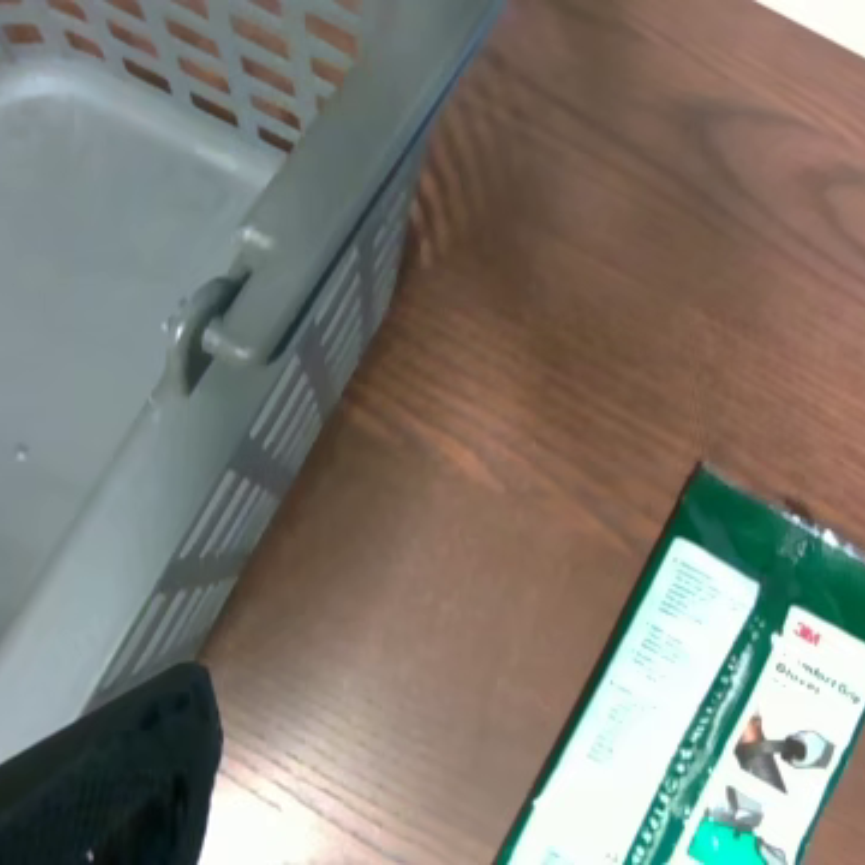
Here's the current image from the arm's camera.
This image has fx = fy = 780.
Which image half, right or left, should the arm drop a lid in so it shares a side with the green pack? Right
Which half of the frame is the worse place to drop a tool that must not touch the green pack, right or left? Right
